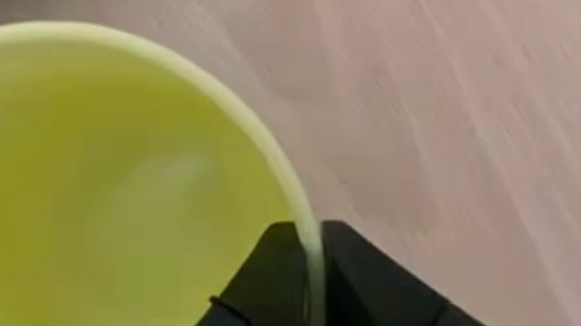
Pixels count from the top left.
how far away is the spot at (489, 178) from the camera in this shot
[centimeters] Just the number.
17.5

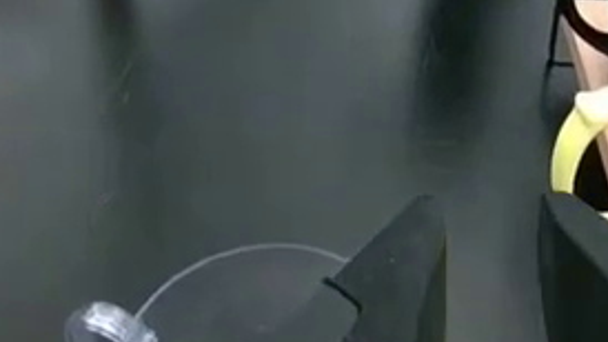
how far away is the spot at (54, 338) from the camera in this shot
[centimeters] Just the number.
29.5

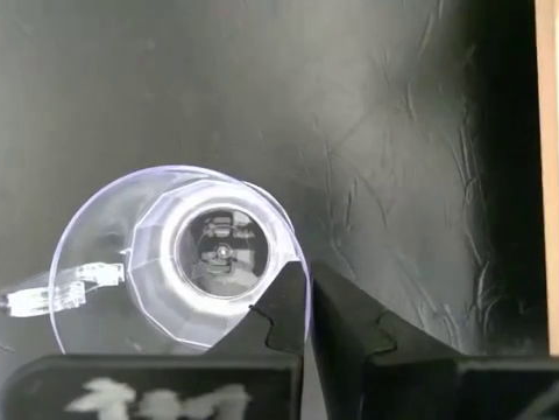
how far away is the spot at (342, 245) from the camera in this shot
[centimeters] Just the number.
18.4

